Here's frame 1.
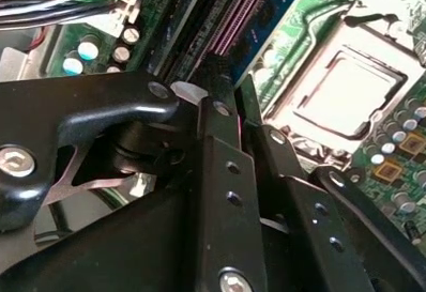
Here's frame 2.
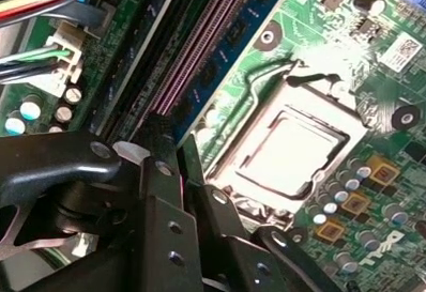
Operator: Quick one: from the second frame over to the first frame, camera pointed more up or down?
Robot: Down
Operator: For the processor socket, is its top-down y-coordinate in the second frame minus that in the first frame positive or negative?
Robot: Positive
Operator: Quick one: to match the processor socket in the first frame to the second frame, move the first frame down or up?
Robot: Down
